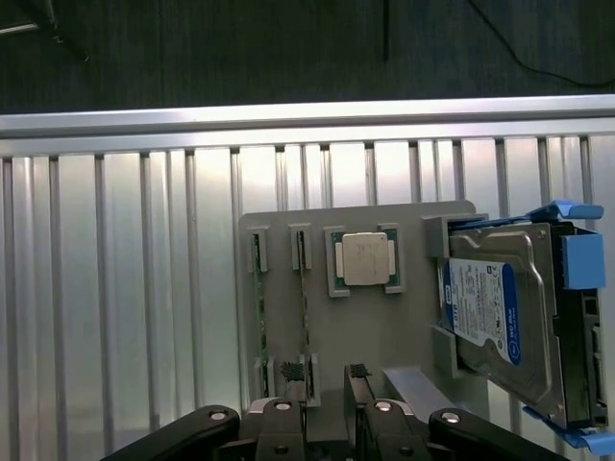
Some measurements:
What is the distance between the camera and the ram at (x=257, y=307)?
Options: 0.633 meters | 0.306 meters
0.306 meters
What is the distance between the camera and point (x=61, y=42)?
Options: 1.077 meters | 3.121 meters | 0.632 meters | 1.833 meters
1.077 meters
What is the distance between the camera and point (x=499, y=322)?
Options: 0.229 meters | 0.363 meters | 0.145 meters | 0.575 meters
0.229 meters
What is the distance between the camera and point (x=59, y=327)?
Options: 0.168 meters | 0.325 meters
0.325 meters
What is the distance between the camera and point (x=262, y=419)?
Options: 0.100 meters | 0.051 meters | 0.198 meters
0.100 meters
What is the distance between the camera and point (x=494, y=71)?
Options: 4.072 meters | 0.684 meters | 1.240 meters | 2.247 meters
1.240 meters
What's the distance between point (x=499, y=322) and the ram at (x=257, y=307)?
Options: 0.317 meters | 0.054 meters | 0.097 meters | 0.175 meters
0.175 meters
